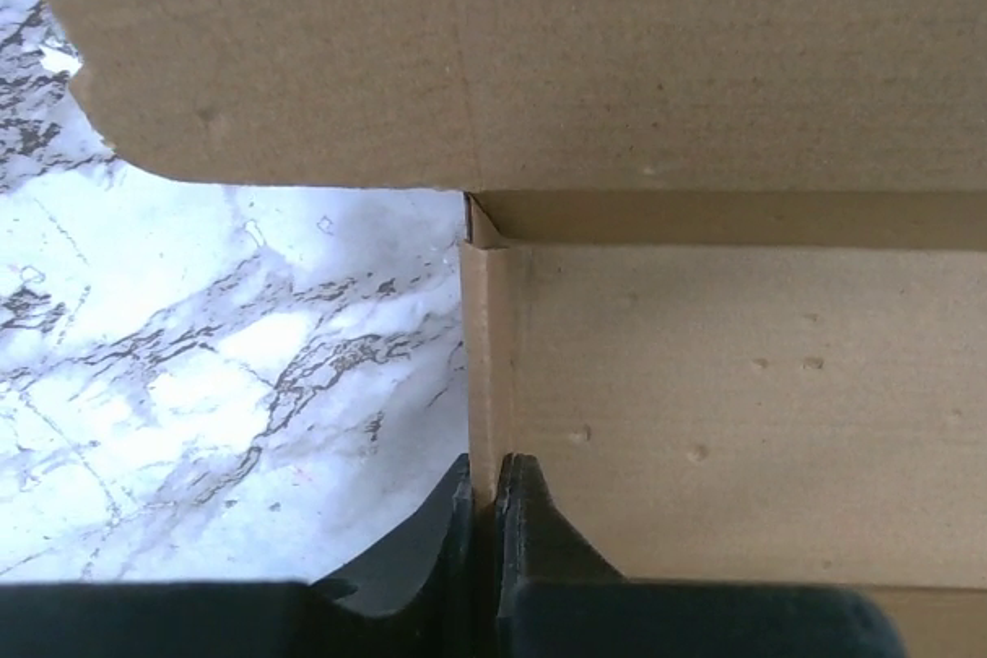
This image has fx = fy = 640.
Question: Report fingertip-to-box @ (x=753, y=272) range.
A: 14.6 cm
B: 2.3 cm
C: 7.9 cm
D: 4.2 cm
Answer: C

